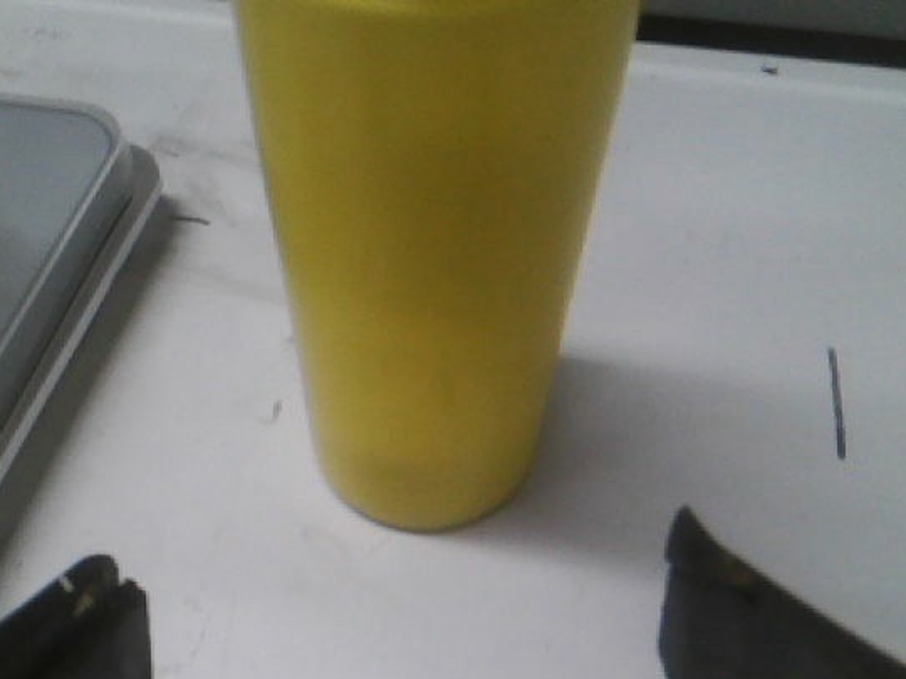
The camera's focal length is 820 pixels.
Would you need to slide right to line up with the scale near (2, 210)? Nope.
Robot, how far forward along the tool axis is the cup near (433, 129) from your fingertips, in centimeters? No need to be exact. 2 centimeters.
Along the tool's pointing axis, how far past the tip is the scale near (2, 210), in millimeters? 141 millimeters.
